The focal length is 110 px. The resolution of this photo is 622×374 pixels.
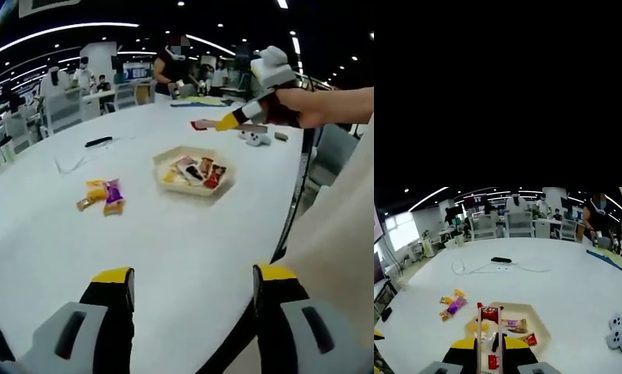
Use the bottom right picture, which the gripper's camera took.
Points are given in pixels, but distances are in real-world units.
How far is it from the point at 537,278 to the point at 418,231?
584.8 cm

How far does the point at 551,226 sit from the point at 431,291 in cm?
290.3

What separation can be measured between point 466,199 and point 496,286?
2.700 metres

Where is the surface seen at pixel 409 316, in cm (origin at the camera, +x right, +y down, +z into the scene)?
(-38.4, 15.3, 32.6)

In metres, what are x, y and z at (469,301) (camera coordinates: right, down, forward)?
(-0.103, 0.076, 0.371)

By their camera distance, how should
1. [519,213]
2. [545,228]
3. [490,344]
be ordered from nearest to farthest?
[490,344], [519,213], [545,228]

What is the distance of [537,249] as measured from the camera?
68.1 centimetres

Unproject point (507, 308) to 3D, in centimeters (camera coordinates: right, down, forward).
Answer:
(2.8, 8.1, 30.5)

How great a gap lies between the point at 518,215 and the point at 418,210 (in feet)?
17.840

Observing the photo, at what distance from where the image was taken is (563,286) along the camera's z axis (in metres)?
0.371

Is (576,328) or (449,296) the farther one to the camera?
(449,296)

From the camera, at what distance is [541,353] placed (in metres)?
0.182

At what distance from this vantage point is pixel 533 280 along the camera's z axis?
42.2 centimetres

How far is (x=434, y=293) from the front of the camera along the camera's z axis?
0.435m

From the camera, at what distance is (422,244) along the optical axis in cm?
312.3

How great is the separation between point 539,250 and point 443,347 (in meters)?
0.726

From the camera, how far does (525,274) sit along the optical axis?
1.521ft

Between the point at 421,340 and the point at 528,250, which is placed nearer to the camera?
the point at 421,340

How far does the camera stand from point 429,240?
9.450 feet

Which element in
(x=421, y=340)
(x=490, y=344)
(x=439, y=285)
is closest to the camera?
(x=490, y=344)

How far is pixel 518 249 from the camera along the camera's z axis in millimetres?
698

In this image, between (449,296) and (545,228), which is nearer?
(449,296)

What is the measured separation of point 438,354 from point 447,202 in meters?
6.619
